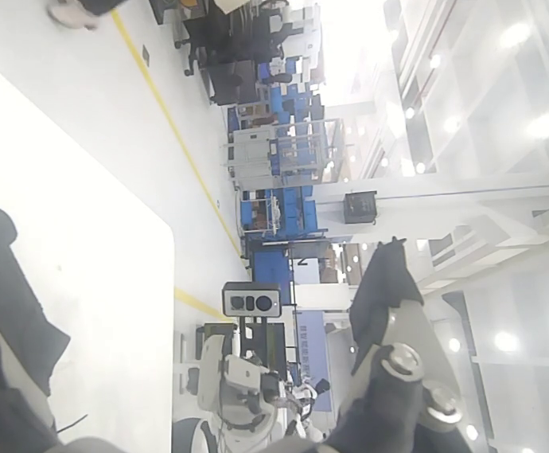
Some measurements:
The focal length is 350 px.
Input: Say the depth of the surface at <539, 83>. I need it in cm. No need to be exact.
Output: Close to 495 cm.
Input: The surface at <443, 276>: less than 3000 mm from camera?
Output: no
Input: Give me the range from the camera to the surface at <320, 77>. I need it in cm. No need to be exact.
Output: Somewhere near 686 cm.
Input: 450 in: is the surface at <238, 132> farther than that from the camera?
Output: no
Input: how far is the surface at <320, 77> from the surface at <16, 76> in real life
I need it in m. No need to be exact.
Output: Straight line: 6.27 m.
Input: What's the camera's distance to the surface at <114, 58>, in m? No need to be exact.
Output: I'd say 2.09 m.
